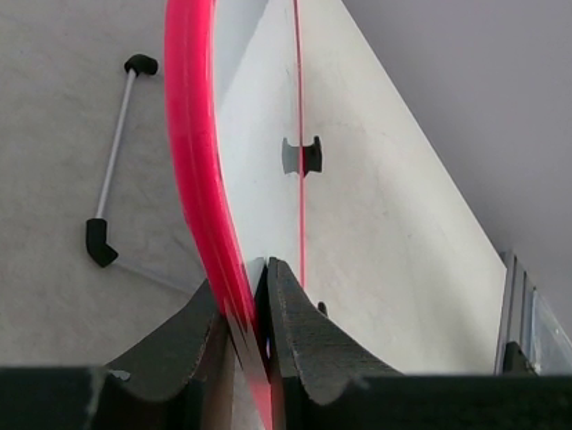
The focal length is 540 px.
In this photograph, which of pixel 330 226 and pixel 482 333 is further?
pixel 482 333

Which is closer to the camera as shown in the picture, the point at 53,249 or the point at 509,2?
the point at 53,249

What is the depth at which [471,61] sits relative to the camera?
73.3 centimetres

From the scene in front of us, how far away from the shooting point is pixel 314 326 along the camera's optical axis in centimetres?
9.6

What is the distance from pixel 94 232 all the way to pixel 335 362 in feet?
0.727

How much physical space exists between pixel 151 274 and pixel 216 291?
0.671 feet

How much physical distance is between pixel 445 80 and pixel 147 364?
74.9 centimetres

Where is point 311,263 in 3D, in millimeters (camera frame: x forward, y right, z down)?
(421, 19, 37)

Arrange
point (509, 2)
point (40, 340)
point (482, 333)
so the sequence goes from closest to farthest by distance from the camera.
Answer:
point (40, 340) → point (482, 333) → point (509, 2)

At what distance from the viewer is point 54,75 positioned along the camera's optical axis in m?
0.301

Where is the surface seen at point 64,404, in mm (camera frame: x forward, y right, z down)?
(33, -14, 12)

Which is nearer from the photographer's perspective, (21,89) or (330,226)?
(21,89)

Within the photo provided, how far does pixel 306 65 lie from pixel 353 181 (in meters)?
0.130

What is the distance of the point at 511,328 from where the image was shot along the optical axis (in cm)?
70.8

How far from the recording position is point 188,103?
0.269 ft

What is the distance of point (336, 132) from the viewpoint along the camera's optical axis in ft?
1.805

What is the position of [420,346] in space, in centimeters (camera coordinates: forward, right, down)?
(50.4, 12.3, 12.0)

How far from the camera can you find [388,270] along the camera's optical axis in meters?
0.516

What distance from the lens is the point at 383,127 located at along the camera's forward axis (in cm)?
65.6

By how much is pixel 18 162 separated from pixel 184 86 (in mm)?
216

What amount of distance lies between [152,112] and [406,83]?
511 mm

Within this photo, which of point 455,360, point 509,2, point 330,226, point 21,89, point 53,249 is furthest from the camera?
point 509,2

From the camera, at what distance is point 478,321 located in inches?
25.23
